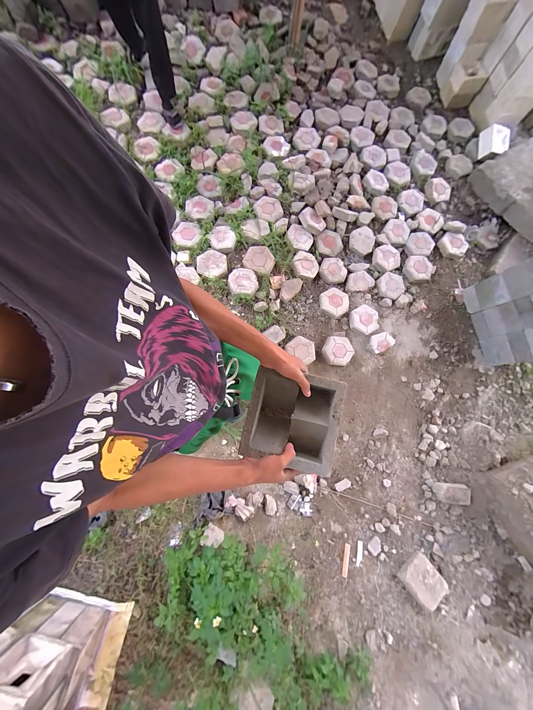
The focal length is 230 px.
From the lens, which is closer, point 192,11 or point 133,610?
point 133,610

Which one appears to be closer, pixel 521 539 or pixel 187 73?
pixel 521 539

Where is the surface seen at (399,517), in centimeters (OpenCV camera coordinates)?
(82.2, 100.6, 143.3)

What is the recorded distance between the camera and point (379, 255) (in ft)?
5.593

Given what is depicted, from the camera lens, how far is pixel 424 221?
1.766 meters

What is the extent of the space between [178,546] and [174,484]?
1165 millimetres

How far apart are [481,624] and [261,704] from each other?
1.179 m

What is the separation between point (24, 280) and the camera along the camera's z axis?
0.473ft

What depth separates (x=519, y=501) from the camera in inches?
50.21

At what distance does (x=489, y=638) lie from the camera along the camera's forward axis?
1178 mm

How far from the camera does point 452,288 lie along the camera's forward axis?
171.6 cm

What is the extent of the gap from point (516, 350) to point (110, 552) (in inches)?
102.50

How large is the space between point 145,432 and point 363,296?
5.602 feet

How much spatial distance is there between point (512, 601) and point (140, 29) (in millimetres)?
3756

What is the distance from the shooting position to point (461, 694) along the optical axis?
3.542 ft

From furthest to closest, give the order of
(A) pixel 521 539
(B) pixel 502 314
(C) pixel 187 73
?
1. (C) pixel 187 73
2. (B) pixel 502 314
3. (A) pixel 521 539

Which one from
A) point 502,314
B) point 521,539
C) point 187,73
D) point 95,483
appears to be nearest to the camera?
point 95,483

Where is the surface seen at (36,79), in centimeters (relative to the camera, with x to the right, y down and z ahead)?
(-14.8, -17.7, 14.8)

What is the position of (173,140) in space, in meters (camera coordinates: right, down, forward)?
(-0.647, -1.492, 1.604)

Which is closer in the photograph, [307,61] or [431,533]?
[431,533]

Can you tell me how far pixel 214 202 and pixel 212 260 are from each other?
0.425m

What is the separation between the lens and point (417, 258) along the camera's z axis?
1.726 metres

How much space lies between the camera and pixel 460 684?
109.7 centimetres
